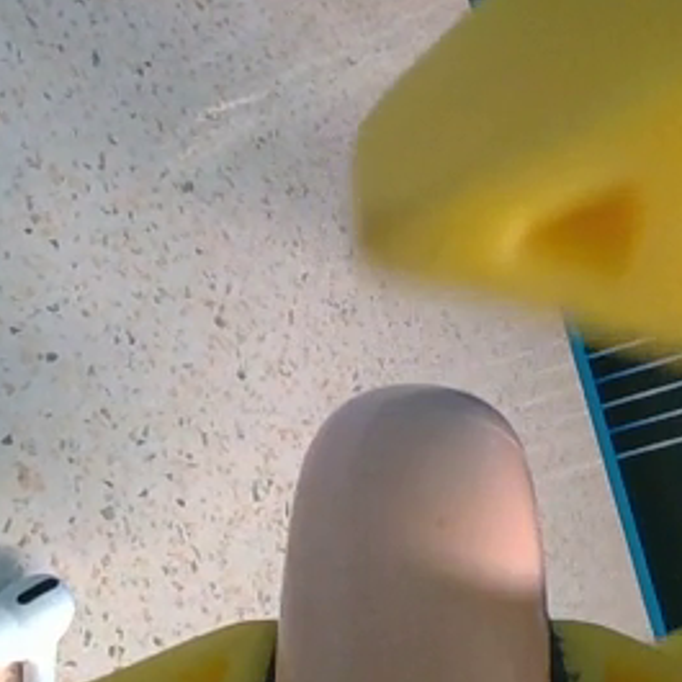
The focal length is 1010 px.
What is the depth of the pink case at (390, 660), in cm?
7.3
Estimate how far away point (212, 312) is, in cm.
30.3
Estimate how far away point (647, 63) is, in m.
0.045
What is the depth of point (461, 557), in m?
0.070
